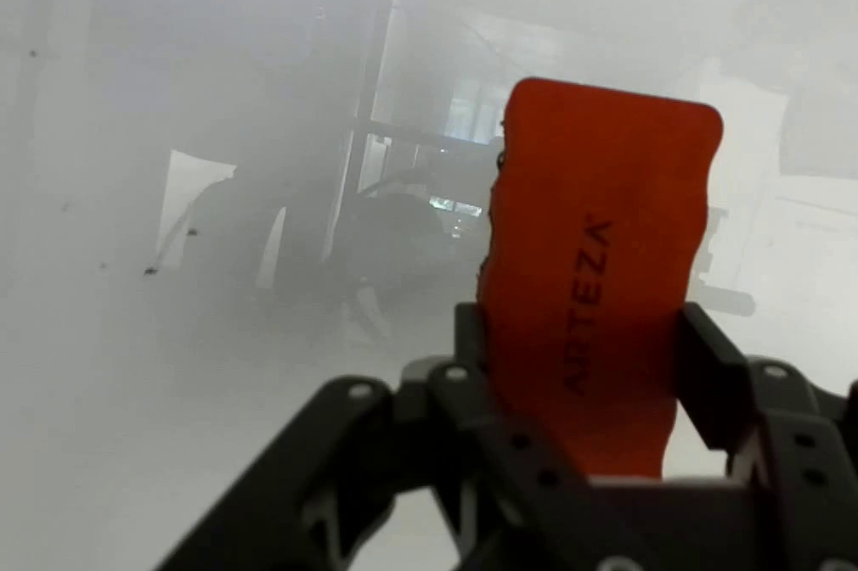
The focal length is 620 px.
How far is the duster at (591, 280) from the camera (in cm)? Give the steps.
Real size ≈ 5.1 cm
Opposite edges: (485, 262), (685, 296)
Size in the image = sqrt((685 - 485)^2 + (296 - 262)^2) = 203 px
Distance from the camera = focal length * real size / size in the image = 620 * 5.1 / 203 = 15.6 cm
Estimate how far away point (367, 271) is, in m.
0.301
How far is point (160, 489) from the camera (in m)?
0.308
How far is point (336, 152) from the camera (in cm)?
28.9
